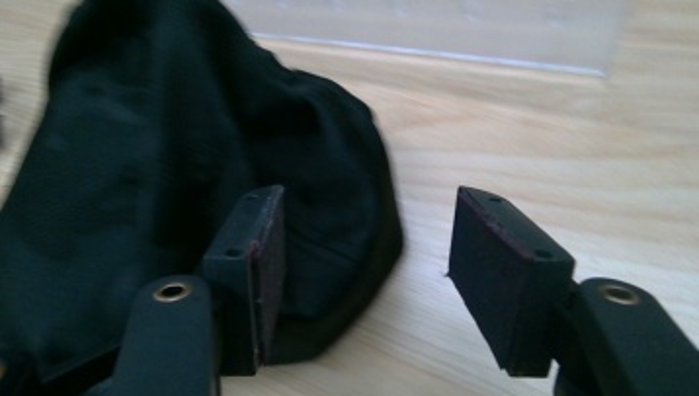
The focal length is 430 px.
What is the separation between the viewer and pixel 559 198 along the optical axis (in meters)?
0.184

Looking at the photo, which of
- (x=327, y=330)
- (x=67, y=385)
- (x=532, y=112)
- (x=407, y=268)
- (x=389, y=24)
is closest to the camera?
(x=67, y=385)

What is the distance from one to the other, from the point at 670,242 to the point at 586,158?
4.7 cm

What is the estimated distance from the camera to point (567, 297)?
74 mm

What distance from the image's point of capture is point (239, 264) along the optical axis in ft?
0.237

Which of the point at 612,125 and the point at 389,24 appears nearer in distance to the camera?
the point at 612,125

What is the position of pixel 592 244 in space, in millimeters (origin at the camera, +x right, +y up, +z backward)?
(96, -19, -170)

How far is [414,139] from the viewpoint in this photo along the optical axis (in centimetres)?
21.7

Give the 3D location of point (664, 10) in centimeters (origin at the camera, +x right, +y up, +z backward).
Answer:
(16.9, 10.1, -23.4)

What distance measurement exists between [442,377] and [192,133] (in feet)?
0.407

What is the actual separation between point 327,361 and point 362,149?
0.083m

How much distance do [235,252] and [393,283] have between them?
0.112 meters

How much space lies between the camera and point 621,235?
170 mm

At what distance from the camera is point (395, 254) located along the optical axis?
6.87 inches

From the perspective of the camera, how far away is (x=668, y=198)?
175 millimetres

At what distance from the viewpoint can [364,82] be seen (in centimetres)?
24.8

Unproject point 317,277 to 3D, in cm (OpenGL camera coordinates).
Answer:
(-1.0, -2.6, -13.5)

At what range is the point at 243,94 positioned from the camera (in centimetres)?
15.7

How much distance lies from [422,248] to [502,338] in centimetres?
10.2

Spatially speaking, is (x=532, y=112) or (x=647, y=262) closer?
(x=647, y=262)

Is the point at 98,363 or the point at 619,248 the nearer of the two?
the point at 98,363

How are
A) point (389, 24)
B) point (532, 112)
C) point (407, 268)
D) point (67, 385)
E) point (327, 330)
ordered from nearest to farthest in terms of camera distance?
1. point (67, 385)
2. point (327, 330)
3. point (407, 268)
4. point (532, 112)
5. point (389, 24)

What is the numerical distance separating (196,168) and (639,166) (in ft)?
0.593
